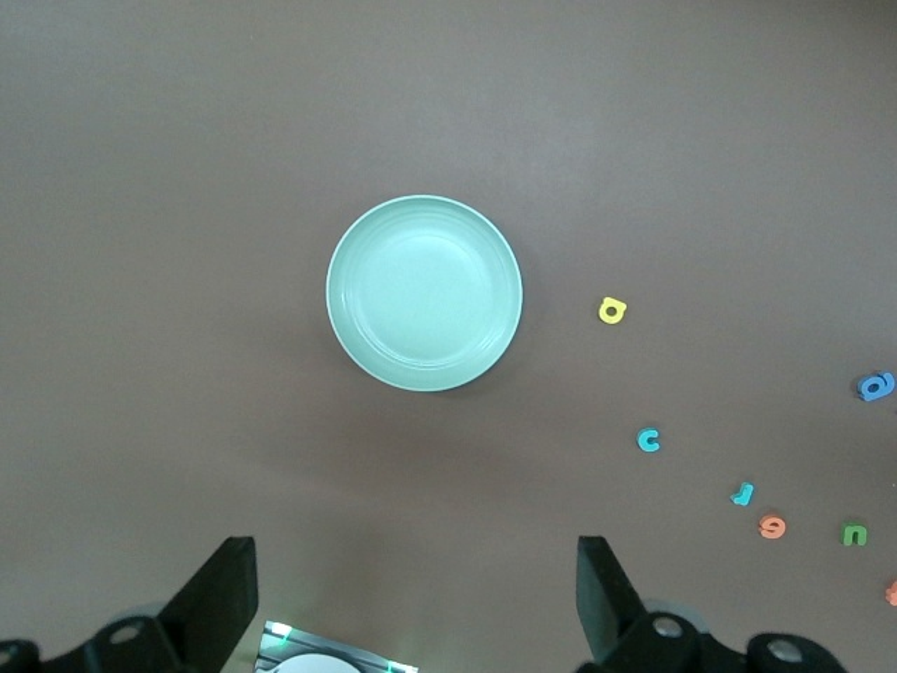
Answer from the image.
The width of the plate at (425, 288) is 8 in.
